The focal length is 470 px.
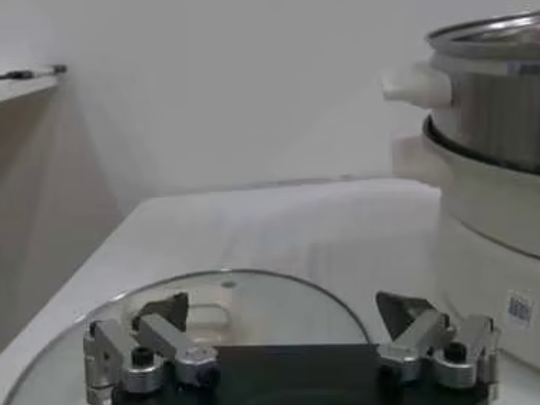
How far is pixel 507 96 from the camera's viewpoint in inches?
10.91

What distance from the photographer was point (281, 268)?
0.504 meters

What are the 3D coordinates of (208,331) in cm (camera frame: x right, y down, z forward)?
(-4.7, 9.7, 35.7)

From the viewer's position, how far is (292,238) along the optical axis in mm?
566

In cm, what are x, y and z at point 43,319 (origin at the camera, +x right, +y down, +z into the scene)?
(-22.7, 11.7, 46.7)

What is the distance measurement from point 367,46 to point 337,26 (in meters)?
0.050

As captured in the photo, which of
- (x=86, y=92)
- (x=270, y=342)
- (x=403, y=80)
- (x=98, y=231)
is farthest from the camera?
(x=98, y=231)

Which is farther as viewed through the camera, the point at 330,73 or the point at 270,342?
the point at 330,73

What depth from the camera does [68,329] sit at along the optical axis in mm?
443

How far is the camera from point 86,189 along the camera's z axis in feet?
2.534

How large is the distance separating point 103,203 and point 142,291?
33.5 centimetres

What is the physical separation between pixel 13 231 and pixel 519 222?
31.30 inches

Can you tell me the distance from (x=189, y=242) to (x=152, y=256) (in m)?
0.049

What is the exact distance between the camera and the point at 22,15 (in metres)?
0.685

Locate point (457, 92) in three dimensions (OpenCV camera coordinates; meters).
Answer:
(0.126, -0.074, 0.316)

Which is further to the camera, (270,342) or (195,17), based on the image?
(195,17)

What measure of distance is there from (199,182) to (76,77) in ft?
0.812

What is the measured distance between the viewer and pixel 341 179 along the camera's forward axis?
0.719 meters

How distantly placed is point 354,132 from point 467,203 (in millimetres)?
374

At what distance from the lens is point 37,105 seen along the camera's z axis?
729 millimetres

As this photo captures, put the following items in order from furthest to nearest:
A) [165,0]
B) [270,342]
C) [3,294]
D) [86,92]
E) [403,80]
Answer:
[3,294]
[86,92]
[165,0]
[270,342]
[403,80]

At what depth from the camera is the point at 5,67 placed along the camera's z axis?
0.716 metres

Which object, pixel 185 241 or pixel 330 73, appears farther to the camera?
pixel 330 73
